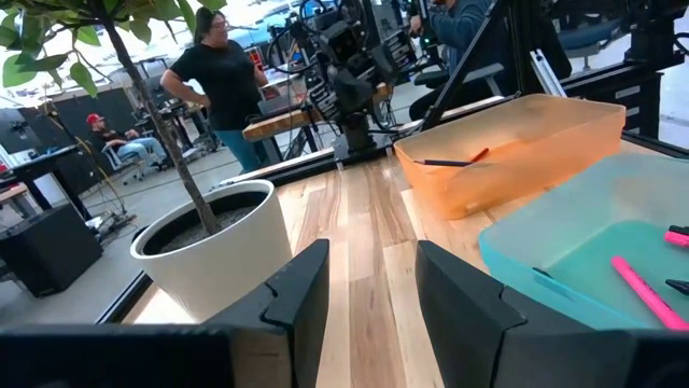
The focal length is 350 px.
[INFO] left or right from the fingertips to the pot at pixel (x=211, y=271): Left
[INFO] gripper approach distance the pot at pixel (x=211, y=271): 14 cm
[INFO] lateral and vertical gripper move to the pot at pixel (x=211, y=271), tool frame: Left: 12 cm and down: 9 cm
